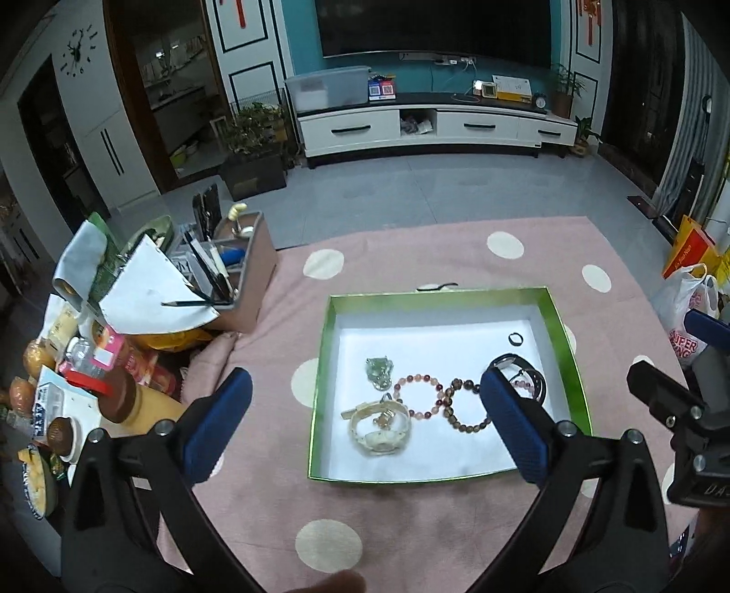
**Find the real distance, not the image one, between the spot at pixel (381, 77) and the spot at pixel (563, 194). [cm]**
~136 cm

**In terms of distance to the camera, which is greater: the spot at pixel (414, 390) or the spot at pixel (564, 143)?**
The spot at pixel (564, 143)

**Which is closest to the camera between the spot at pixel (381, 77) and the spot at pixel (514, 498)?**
The spot at pixel (514, 498)

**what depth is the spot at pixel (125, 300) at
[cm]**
~31 cm

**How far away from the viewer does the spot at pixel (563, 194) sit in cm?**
~136 cm

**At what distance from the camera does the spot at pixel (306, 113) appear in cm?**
~140 cm

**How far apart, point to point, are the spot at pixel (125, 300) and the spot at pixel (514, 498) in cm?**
~58 cm

